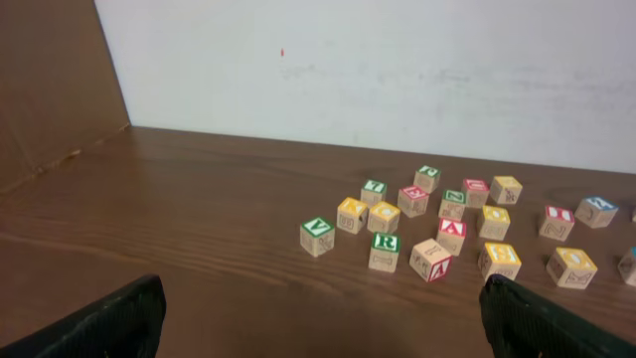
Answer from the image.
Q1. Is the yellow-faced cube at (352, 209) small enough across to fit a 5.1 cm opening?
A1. Yes

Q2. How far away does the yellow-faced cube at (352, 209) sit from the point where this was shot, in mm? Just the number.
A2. 407

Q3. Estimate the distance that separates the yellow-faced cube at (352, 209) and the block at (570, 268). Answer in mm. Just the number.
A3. 238

